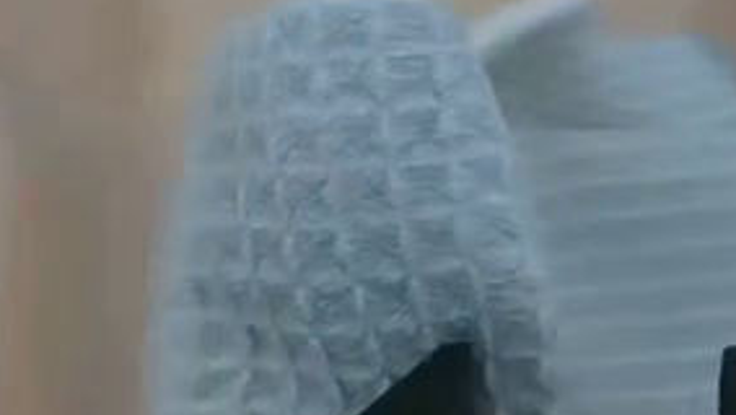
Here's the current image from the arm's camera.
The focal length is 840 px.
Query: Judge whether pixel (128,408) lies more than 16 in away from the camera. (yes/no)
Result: No.
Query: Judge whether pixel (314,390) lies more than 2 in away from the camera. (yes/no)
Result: Yes.
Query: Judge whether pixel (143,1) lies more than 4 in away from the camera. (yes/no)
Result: Yes.
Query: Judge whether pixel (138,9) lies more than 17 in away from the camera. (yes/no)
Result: No.
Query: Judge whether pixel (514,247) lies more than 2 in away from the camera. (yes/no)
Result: Yes.
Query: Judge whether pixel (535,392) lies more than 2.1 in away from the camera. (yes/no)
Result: Yes.
